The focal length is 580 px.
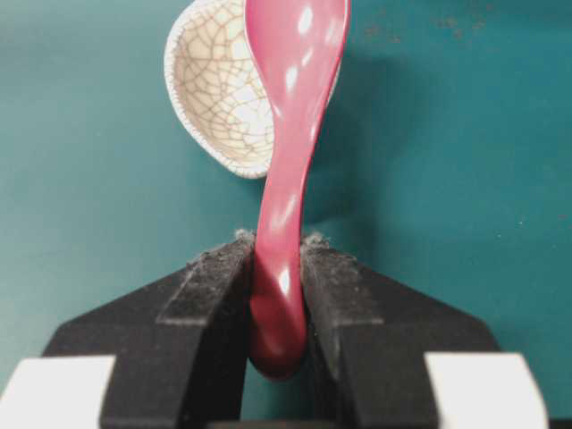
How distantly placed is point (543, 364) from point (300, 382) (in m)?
0.071

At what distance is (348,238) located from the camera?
19.7cm

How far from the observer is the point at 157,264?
0.200 meters

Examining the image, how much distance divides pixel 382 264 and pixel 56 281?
4.39 inches

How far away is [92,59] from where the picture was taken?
0.849ft

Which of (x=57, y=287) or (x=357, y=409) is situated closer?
(x=357, y=409)

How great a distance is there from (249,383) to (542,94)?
15.3 centimetres

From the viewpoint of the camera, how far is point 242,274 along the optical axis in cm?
12.2

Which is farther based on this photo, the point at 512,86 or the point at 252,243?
the point at 512,86

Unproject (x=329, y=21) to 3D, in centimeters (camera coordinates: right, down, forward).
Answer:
(1.3, -5.7, 16.4)

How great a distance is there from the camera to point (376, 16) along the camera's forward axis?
0.829 ft

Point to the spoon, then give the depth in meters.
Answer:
(290, 135), 0.161 meters

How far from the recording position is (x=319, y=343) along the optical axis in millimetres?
118

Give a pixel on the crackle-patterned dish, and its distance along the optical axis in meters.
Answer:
(229, 94), 0.220 meters

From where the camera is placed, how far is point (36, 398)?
0.075 metres

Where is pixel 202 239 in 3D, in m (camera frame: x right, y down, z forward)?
(-0.028, 0.006, 0.204)

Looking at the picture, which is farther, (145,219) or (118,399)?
(145,219)

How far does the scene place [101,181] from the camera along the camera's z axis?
8.74 inches

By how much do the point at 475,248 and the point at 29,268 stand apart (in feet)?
0.503
